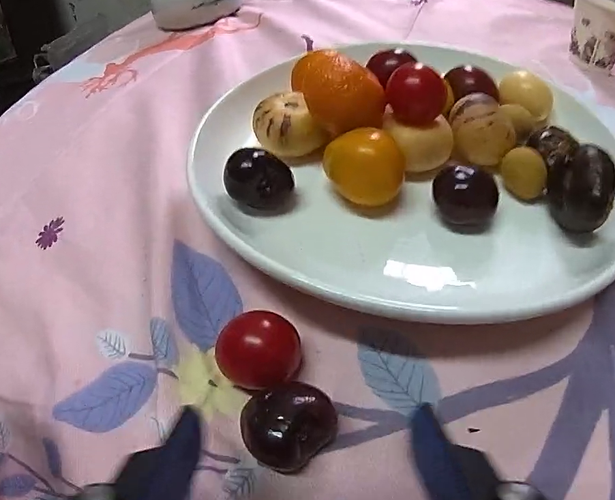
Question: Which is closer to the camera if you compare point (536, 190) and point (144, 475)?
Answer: Point (144, 475)

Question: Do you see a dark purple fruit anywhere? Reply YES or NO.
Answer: YES

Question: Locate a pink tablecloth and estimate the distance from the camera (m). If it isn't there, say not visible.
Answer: (41, 338), 0.184 m

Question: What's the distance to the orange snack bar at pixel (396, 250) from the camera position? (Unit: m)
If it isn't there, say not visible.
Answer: not visible

